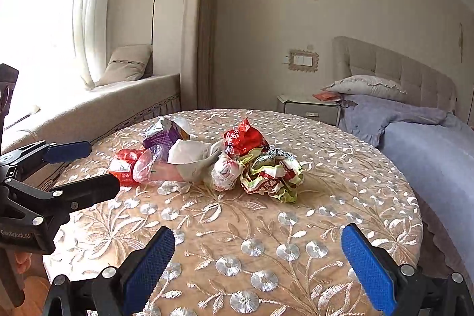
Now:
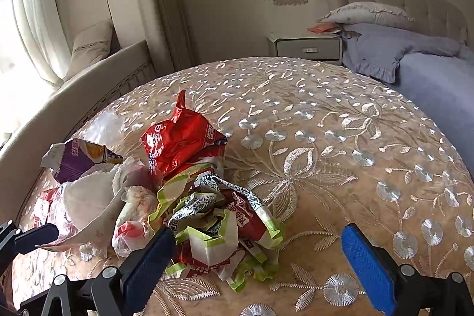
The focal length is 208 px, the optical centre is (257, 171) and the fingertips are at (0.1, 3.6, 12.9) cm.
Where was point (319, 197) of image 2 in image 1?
[314, 179]
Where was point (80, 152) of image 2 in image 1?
[177, 131]
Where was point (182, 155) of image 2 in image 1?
[249, 147]
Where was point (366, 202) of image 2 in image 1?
[339, 185]
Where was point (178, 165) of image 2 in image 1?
[246, 151]
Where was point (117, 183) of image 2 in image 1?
[212, 150]
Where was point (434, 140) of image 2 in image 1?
[387, 168]
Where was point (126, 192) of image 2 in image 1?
[220, 154]
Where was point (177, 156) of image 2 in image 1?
[247, 147]
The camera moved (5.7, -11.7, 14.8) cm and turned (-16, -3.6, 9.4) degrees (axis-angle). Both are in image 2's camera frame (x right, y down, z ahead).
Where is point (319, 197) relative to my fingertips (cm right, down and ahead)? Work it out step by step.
In image 1: (314, 179)
Lens distortion: small
With the camera's turn undone = (314, 179) rotated by (16, 3.6, -9.4) degrees = (326, 108)
Disparity in y = 108 − 197 = -89 px
Pixels from centre = 108 − 171 = -63 px
Depth = (focal length × move down − pixels from centre × move ahead) ÷ disparity = (208 × (-11.7) − (-63) × 14.8) ÷ (-89) = (-2433.6 − (-932.4)) ÷ (-89) = -1501.2 ÷ (-89) = 16.9 cm
Right of the camera ≈ 5.2 cm
Down from the camera ≈ 2.1 cm
From the fingertips = (right, down, depth) − fingertips = (5.2, 2.1, 16.9) − (0.1, 3.6, 12.9) = (5.1, -1.5, 4.0) cm
Would the fingertips close on that exact spot? no
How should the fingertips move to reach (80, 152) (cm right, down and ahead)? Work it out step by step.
In image 1: (177, 131)
Lens distortion: too large to triangulate
Depth ≈ 16.2 cm
Right of the camera ≈ -19.1 cm
Down from the camera ≈ -2.1 cm
From the fingertips = (right, down, depth) − fingertips = (-19.1, -2.1, 16.2) − (0.1, 3.6, 12.9) = (-19.2, -5.7, 3.3) cm
Would the fingertips close on that exact spot? no
